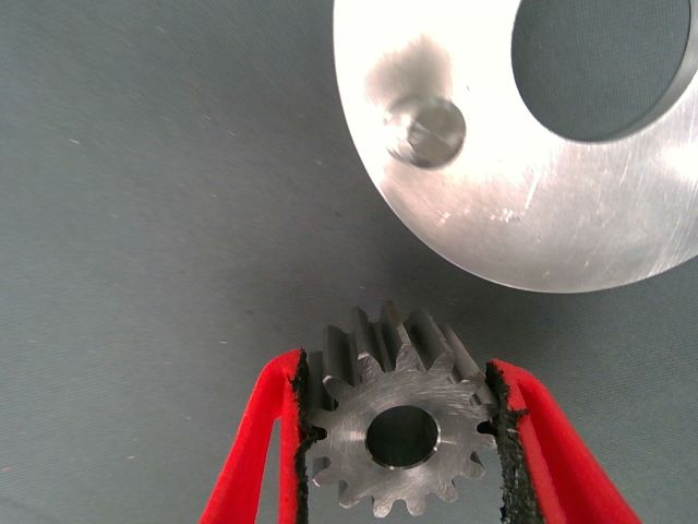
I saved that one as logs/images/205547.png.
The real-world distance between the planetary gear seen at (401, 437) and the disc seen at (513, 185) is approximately 2.8 in.
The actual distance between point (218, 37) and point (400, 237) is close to 2.8 in.
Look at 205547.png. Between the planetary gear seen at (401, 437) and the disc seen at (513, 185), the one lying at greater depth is the disc.
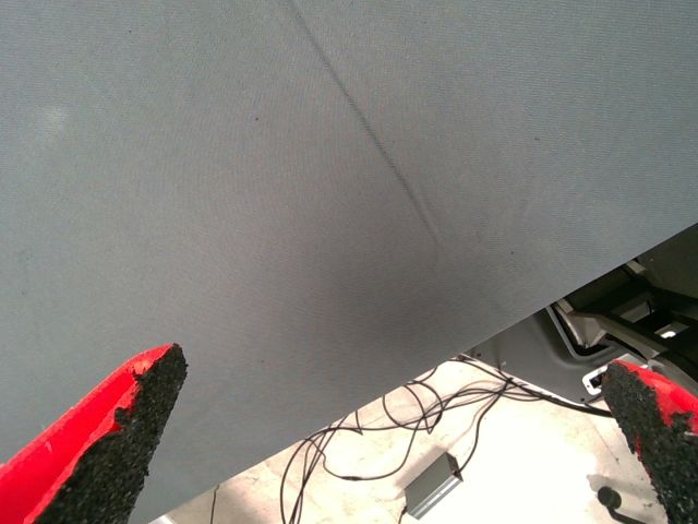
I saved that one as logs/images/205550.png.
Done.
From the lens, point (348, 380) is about 10.3 in away.
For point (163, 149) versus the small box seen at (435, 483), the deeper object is the small box seen at (435, 483).
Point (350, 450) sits 54.6 in from the camera.
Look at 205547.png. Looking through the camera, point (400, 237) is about 4.9 in away.
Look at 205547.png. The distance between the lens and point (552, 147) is 4.5 in.
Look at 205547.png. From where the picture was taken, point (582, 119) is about 4.5 in away.
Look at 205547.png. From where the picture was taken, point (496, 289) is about 5.2 in away.
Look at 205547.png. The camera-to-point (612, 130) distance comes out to 4.6 in.
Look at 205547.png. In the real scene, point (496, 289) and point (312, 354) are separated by 2.5 in, point to point.
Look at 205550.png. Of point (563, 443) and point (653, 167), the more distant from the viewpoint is point (563, 443).
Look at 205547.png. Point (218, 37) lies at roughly 4.1 in from the camera.
